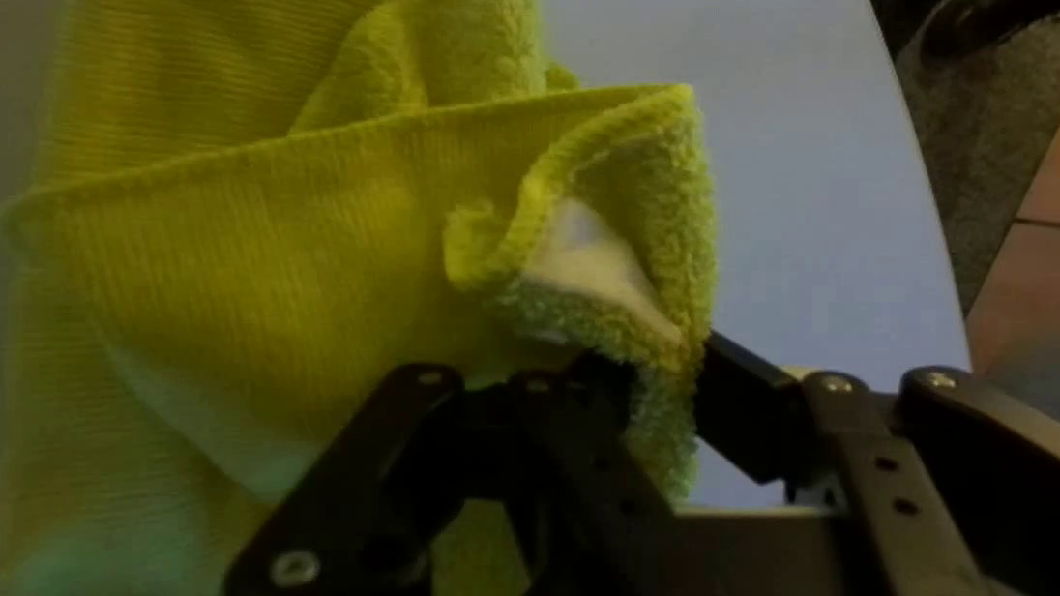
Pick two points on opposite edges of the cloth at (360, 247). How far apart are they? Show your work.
Real size ≈ 13.3 cm
Edge pixels: (14, 247), (715, 247)
Size in the image = 715 - 14 = 701 px
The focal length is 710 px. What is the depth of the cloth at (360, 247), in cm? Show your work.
Distance from the camera = focal length · real size / size in the image = 710 · 13.3 / 701 = 13.5 cm
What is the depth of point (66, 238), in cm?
12.7
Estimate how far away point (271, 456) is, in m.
0.14
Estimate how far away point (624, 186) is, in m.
0.14
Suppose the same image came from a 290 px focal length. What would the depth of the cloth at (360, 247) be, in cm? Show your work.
Distance from the camera = focal length · real size / size in the image = 290 · 13.3 / 701 = 5.5 cm
